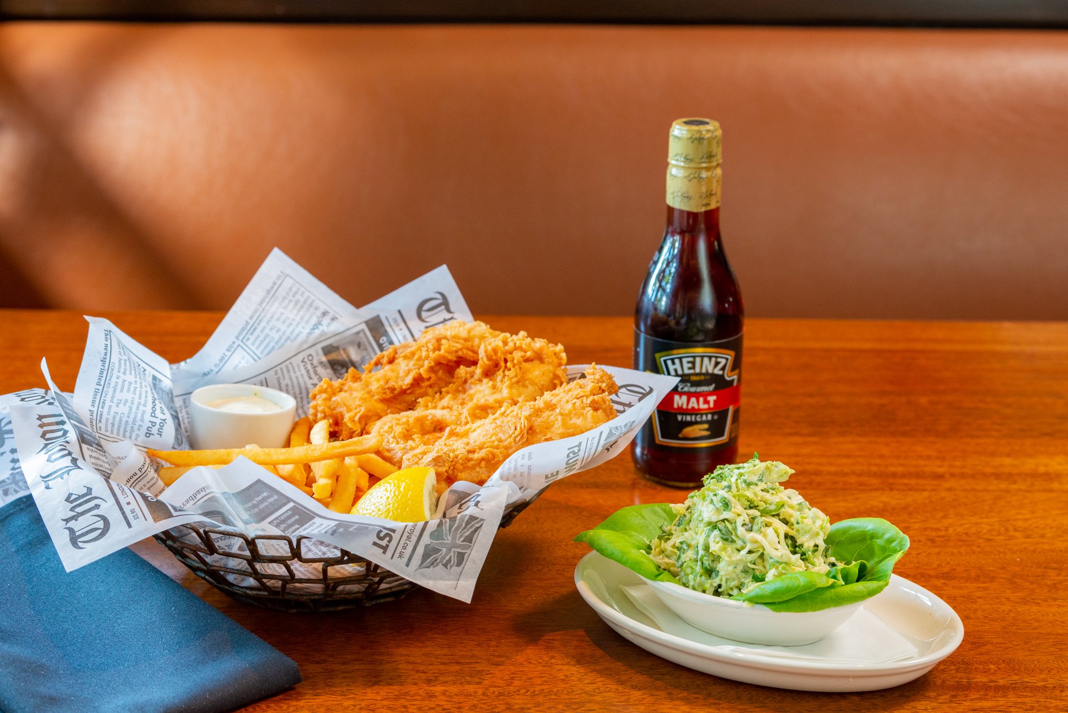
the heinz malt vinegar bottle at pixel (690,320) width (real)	6.8 cm.
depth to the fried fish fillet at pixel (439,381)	106.9 cm.
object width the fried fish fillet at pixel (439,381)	6.3 cm.
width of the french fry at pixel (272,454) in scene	0.9 cm.
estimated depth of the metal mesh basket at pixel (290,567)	83.7 cm.
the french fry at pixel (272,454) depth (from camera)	93.6 cm.
